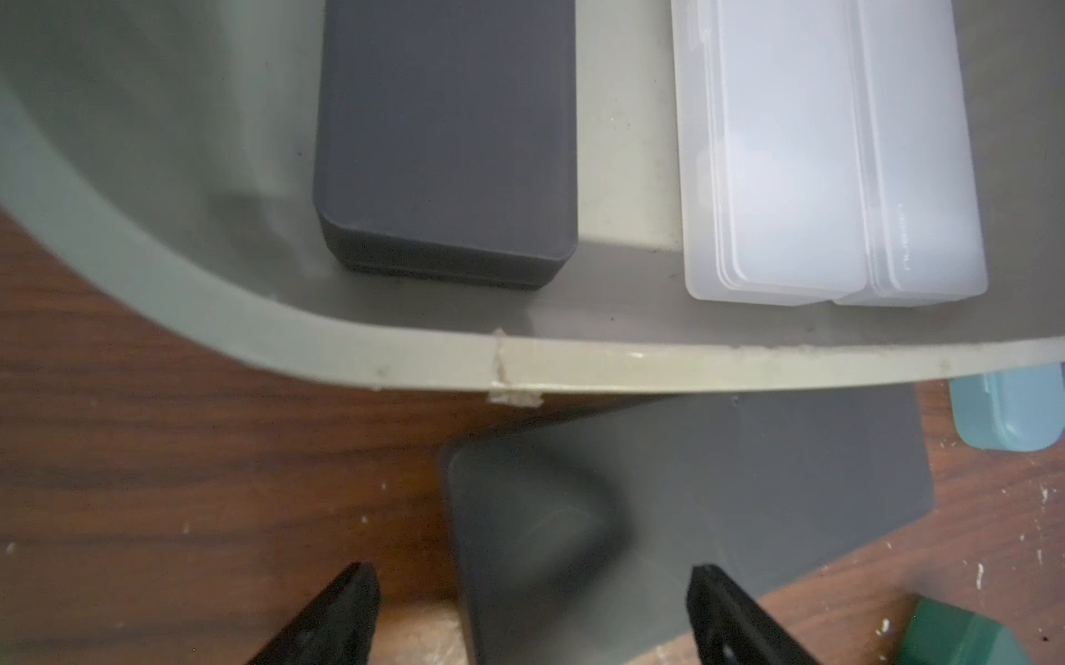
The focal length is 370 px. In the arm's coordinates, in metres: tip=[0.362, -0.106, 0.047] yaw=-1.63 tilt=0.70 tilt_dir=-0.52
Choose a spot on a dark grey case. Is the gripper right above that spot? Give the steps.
Dark grey case: pixel (445, 160)
Going straight down, the gripper lands at: (521, 548)
Gap right in the image ≈ -0.025 m
Gap up in the image ≈ 0.097 m
Image right, in the arm's axes = (cos(yaw), sin(yaw)) = (cos(-1.63), sin(-1.63)) = (-0.059, -0.998)
Image up, in the arm's axes = (-sin(yaw), cos(yaw)) = (0.998, -0.059)
Move = gap right × image right + gap up × image up = -0.025 × (-0.059, -0.998) + 0.097 × (0.998, -0.059) = (0.098, 0.019) m
Goal = tip + move = (0.362, -0.106) + (0.098, 0.019) = (0.460, -0.087) m
Length of the move = √(0.098² + 0.019²) = 0.100 m
Lined up (within 0.02 m)? 0.100 ≥ 0.02, so no
